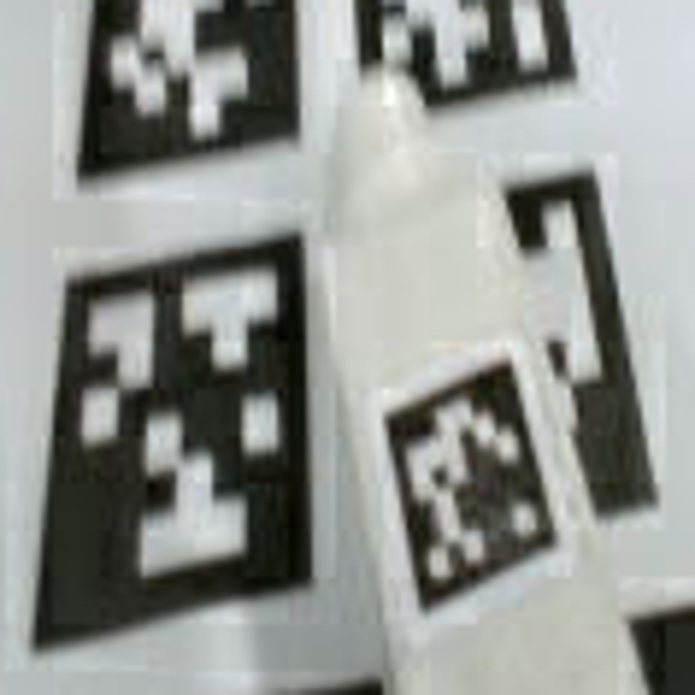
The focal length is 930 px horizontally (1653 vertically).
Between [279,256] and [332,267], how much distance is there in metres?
0.044

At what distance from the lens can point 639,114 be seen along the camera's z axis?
0.634 feet

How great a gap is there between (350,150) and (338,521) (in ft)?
0.123

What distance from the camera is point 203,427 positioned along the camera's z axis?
0.579 feet

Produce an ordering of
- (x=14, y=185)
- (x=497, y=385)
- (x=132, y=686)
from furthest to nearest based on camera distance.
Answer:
(x=14, y=185) > (x=132, y=686) > (x=497, y=385)

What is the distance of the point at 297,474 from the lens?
0.170 metres

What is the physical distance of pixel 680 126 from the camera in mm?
190

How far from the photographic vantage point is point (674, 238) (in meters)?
0.179

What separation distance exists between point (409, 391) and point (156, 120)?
0.306 feet

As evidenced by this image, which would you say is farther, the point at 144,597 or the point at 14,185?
the point at 14,185

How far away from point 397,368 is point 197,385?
0.054 meters

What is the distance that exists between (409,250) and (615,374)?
47 mm

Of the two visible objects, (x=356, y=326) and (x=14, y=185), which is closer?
(x=356, y=326)

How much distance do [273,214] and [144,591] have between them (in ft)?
0.173

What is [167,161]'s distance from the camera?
0.203 meters

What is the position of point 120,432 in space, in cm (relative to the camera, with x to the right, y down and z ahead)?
(-4.2, 0.9, 17.8)

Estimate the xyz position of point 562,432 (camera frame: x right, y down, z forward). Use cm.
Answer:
(3.1, 0.7, 13.0)

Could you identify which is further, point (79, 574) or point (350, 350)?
point (79, 574)

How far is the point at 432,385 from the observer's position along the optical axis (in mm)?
137

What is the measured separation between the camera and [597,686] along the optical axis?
11.5cm

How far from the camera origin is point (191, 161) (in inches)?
8.00

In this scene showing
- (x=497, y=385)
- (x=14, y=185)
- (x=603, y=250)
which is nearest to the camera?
(x=497, y=385)

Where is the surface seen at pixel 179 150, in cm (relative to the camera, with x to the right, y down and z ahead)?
(-3.6, -2.4, 20.4)
